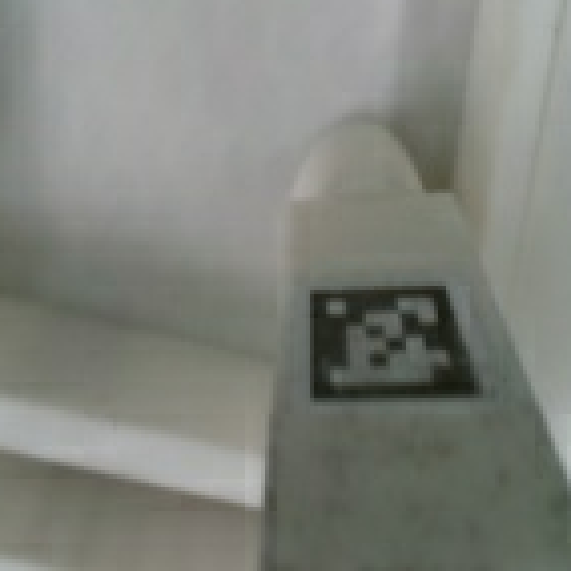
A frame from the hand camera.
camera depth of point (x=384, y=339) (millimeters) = 85
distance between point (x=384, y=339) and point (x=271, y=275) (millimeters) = 62
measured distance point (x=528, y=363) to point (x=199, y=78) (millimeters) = 76
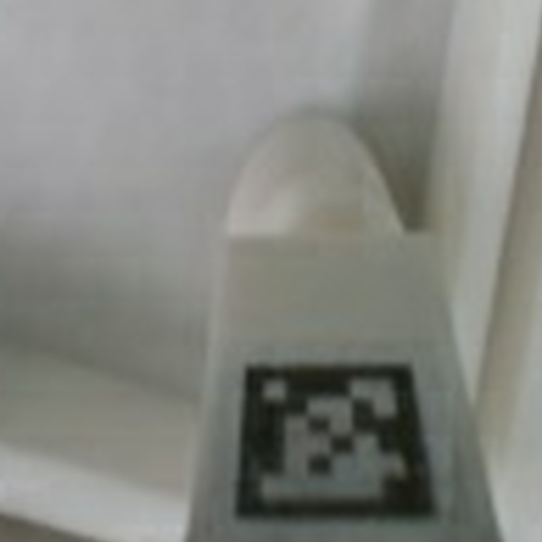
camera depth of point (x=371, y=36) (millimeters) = 161
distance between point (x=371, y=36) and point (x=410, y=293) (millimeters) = 67
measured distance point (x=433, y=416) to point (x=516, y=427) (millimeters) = 65
